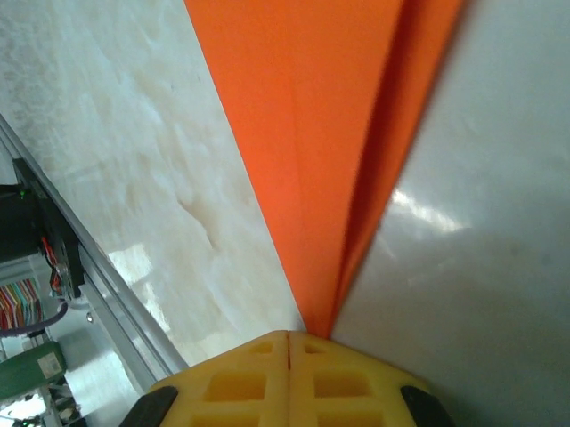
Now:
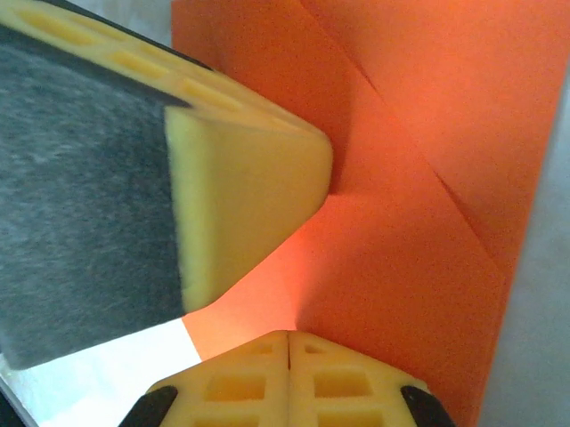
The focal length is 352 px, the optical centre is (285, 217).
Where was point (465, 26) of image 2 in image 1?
out of view
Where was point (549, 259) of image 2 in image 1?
out of view
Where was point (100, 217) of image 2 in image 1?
out of view
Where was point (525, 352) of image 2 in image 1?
out of view
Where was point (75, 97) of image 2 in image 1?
out of view
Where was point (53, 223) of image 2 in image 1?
out of view
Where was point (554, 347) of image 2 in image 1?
out of view
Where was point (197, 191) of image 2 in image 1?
out of view
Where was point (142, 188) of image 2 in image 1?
out of view
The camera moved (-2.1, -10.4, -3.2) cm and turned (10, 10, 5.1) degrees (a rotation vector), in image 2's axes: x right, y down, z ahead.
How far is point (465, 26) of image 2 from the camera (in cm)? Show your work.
In image 1: out of view, so can't triangulate
Estimated depth ≈ 6.1 cm
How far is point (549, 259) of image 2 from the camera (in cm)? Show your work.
In image 1: out of view, so can't triangulate
Estimated depth ≈ 6.0 cm
